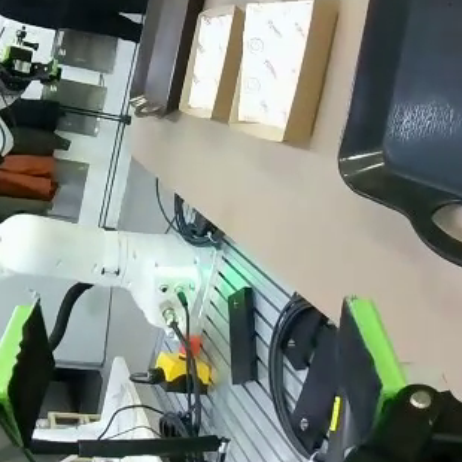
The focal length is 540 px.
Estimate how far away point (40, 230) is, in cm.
94.6
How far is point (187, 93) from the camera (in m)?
0.794
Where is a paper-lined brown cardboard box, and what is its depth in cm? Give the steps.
Pixel: (210, 76)
Opposite edges: (203, 116), (225, 8)
Size in pixels = sqrt((225 - 203)**2 + (116 - 8)**2) = 110 px
Physical size ~ 14.5 cm
Distance from the camera = focal length * physical size / size in pixels = 540 * 14.5 / 110 = 71.2 cm
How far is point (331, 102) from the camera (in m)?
0.468
